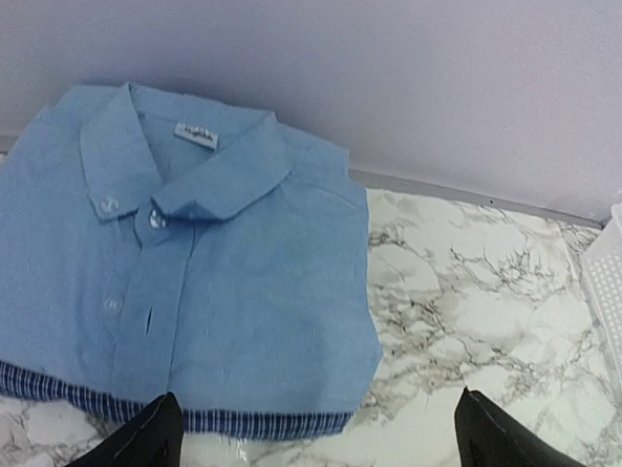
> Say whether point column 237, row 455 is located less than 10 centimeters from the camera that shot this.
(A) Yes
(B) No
(B)
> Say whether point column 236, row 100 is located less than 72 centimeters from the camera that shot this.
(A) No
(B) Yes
(B)
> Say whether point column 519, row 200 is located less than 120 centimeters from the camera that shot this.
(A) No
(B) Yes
(B)
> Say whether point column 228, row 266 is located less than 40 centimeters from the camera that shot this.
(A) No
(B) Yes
(B)
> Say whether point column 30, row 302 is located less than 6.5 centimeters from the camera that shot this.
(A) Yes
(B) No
(B)
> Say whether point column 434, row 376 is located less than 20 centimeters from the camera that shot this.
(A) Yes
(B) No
(B)
